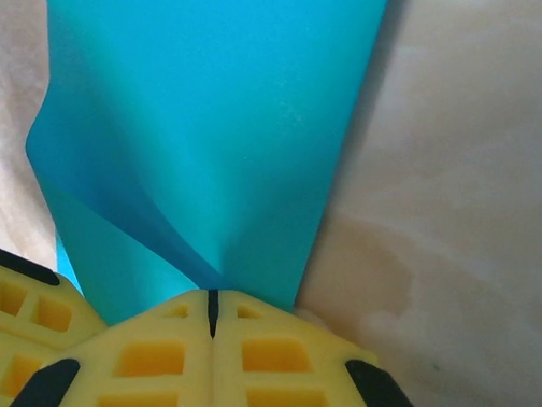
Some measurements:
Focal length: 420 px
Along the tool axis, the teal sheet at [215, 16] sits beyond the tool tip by 1.2 cm.
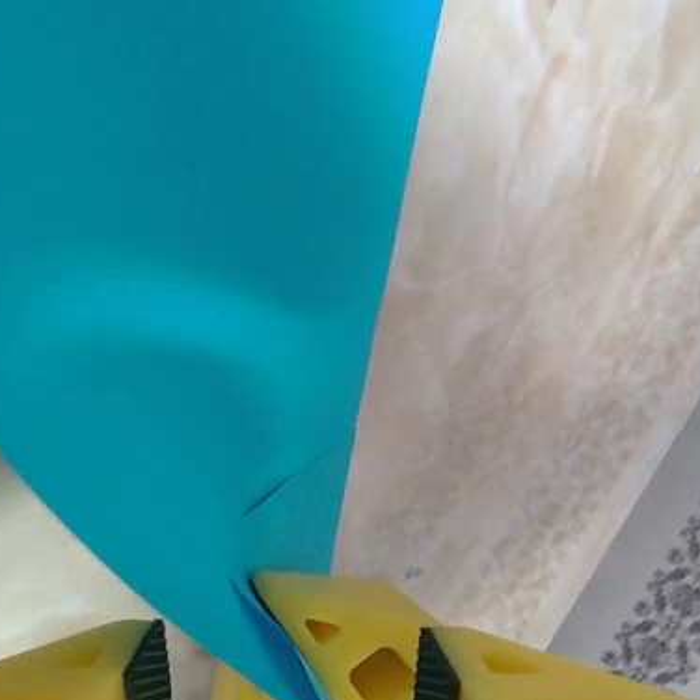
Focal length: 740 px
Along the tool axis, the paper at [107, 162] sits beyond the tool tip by 2.4 cm.
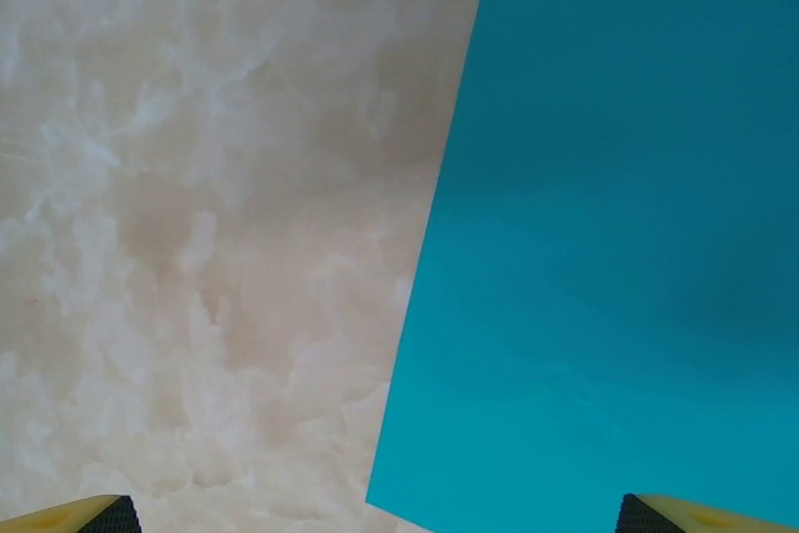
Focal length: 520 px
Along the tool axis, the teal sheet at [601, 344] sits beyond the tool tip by 5.3 cm.
